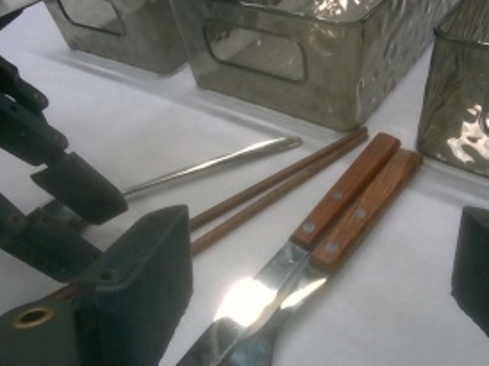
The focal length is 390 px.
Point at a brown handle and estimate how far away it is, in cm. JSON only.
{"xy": [332, 250], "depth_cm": 18.8}
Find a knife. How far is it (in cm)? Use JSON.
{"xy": [209, 349], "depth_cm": 17.2}
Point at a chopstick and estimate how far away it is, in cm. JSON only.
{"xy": [298, 172], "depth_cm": 24.3}
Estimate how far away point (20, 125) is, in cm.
17.3
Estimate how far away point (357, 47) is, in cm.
21.4
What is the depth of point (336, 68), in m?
0.227
